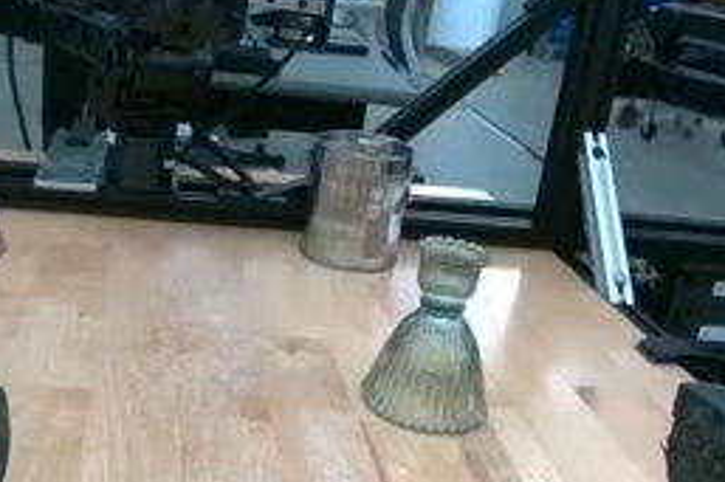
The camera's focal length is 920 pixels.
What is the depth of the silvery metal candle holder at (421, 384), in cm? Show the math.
Real size ≈ 10.1 cm
Edges: (424, 241), (424, 432)
Apparent size = 432 - 241 = 191 px
Distance = focal length × real size / apparent size = 920 × 10.1 / 191 = 48.6 cm
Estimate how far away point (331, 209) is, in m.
0.688
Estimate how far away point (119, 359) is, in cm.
51.6
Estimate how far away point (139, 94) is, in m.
0.729
